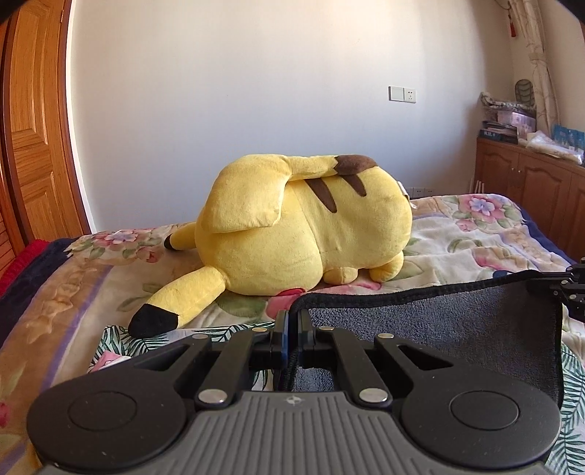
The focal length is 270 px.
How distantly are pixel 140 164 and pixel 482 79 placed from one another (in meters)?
2.106

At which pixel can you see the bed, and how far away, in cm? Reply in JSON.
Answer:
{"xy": [475, 240], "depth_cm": 56.4}

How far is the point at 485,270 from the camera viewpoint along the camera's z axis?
18.09 inches

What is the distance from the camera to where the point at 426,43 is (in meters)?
1.056

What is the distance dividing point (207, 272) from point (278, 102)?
43.82 inches

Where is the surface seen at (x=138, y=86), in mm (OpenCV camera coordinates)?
(-812, -860, 1035)

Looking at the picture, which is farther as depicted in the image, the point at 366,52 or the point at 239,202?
the point at 366,52

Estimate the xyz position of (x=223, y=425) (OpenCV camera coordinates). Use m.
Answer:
(-0.015, 0.037, 0.049)

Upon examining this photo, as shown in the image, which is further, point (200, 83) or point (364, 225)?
point (200, 83)

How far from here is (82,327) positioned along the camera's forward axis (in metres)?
0.327

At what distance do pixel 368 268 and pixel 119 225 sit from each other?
150.8 cm

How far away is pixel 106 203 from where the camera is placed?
130.4cm

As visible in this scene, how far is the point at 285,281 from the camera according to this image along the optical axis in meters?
0.413

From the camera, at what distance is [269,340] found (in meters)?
0.100

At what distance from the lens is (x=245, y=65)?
108.0 cm

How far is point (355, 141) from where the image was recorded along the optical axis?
52.01 inches

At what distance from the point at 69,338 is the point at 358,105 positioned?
4.786ft

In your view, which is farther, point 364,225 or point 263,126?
point 263,126
